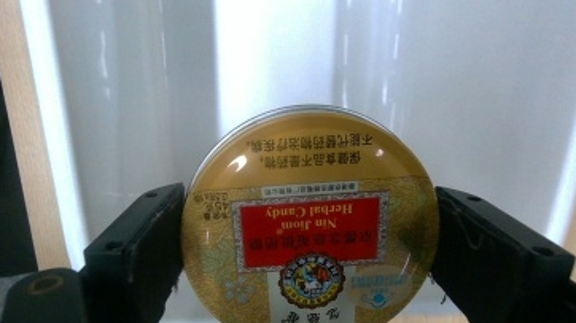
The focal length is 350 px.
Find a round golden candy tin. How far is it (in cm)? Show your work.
Pixel: (311, 214)
Edge pixels: (183, 226), (436, 226)
Apparent size = 436 - 183 = 253 px
Real size ≈ 6.3 cm
Depth = focal length × real size / apparent size = 350 × 6.3 / 253 = 8.7 cm
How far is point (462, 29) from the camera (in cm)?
22.7
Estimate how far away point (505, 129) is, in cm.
25.5
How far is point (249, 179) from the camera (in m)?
0.080
